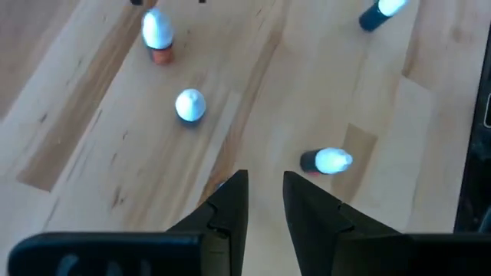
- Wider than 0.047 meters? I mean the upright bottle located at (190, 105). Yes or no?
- no
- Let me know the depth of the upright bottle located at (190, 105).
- 0.143 meters
